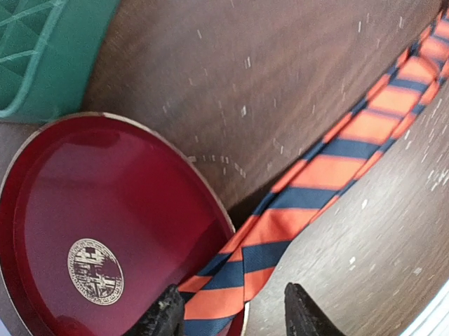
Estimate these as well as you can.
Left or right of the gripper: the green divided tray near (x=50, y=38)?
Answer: Easy: left.
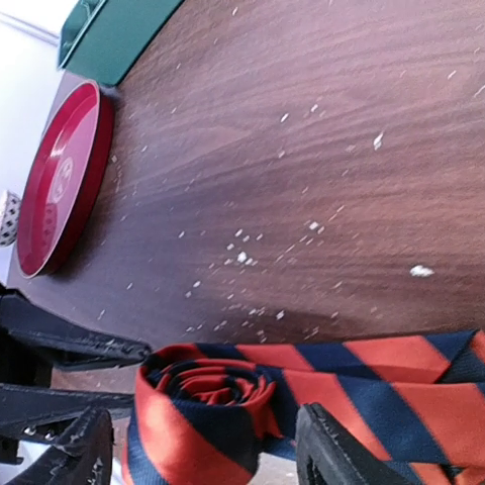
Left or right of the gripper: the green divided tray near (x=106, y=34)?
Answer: Easy: left.
